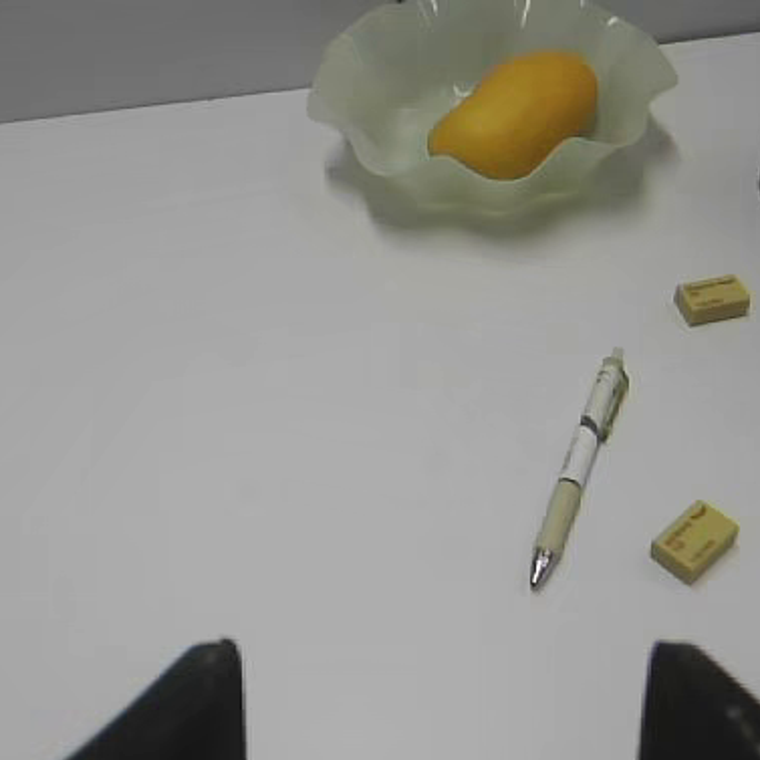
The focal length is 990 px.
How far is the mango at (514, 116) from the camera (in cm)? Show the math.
True span: about 5.8 cm
Endpoints: (485, 76), (545, 158)
Span in pixels = sqrt((545 - 485)^2 + (158 - 76)^2) = 102 px
Distance from the camera = focal length * true span / span in pixels = 990 * 5.8 / 102 = 56.3 cm
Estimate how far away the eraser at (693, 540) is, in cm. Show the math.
True span: about 2.1 cm
Endpoints: (675, 522), (714, 561)
Span in pixels = sqrt((714 - 675)^2 + (561 - 522)^2) = 55 px
Distance from the camera = focal length * true span / span in pixels = 990 * 2.1 / 55 = 37.8 cm
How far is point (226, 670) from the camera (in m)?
0.110
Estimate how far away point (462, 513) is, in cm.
42.2
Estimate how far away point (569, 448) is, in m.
0.444
